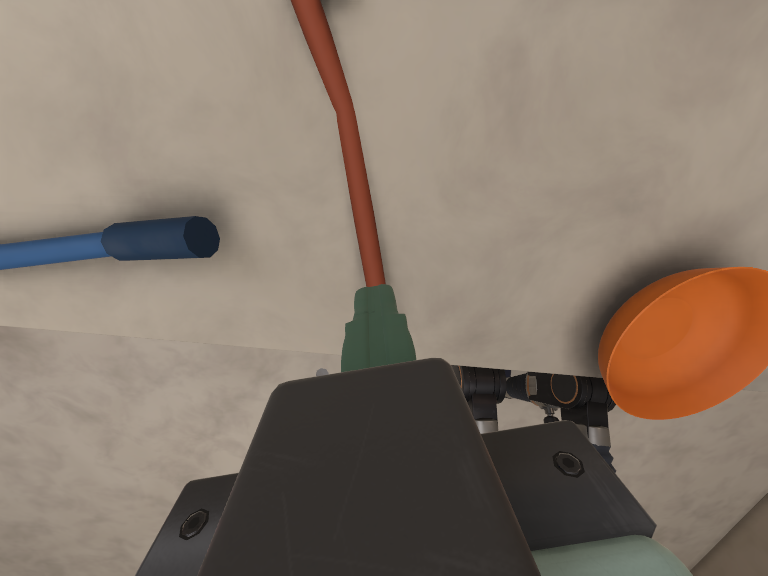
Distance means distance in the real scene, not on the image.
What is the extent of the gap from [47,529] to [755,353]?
2.578 metres

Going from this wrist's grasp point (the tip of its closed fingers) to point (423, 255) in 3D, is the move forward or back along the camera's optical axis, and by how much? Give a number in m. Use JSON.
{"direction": "forward", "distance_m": 0.177}

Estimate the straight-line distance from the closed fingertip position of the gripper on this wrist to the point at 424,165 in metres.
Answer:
0.200

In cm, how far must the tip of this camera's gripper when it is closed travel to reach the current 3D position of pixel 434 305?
21.7

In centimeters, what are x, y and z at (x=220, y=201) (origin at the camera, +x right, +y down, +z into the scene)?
(-17.5, -9.2, 30.9)

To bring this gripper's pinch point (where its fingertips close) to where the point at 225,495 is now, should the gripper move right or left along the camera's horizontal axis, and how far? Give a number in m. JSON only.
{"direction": "left", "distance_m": 0.025}

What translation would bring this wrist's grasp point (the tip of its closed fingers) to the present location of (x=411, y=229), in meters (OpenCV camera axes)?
(0.037, -0.074, 0.164)

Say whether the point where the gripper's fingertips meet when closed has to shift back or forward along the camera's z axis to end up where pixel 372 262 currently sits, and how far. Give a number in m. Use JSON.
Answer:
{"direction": "forward", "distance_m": 0.162}

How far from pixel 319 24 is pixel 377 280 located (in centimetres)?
24.0

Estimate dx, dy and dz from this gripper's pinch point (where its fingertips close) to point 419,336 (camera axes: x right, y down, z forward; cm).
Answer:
(5.3, 5.9, 22.1)

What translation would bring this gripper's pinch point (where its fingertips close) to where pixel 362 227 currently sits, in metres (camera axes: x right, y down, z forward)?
(-0.019, -0.073, 0.148)

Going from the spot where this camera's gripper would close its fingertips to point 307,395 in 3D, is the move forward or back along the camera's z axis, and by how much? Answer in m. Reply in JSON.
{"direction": "back", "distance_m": 0.123}

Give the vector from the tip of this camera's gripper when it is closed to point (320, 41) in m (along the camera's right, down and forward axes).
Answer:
(-0.051, -0.222, 0.085)

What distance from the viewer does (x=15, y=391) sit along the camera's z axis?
1084mm

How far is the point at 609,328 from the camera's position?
0.363 m

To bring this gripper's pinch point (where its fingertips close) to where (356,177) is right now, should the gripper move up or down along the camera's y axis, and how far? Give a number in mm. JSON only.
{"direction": "up", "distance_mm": 121}

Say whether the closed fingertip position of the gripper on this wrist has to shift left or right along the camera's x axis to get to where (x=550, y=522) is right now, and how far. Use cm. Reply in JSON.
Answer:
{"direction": "right", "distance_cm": 3.0}

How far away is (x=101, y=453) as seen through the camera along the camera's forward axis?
1.229 meters

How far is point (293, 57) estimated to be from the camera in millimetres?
265
